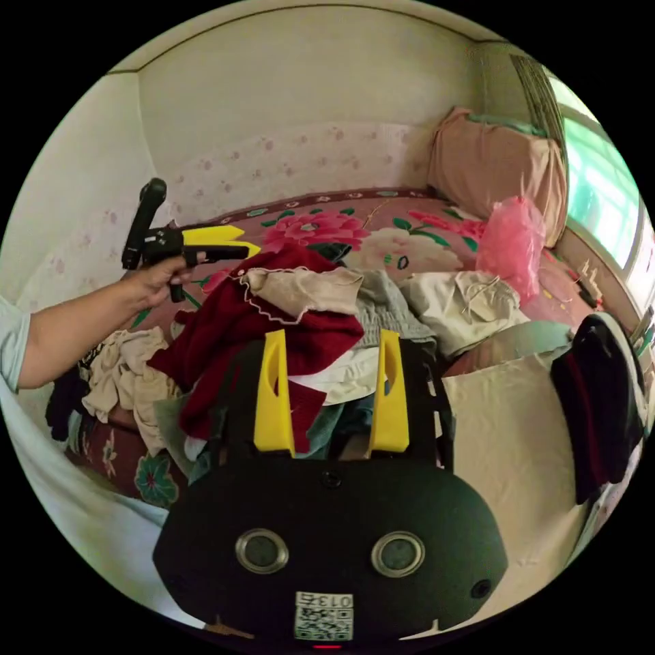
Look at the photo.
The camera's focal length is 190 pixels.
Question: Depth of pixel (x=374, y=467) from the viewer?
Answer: About 4.7 cm from the camera.

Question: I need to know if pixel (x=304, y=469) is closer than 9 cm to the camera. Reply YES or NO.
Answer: YES

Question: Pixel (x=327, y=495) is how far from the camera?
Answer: The camera is 4.0 cm from pixel (x=327, y=495).

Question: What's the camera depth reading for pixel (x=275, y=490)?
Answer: Pixel (x=275, y=490) sits about 4.1 cm away.

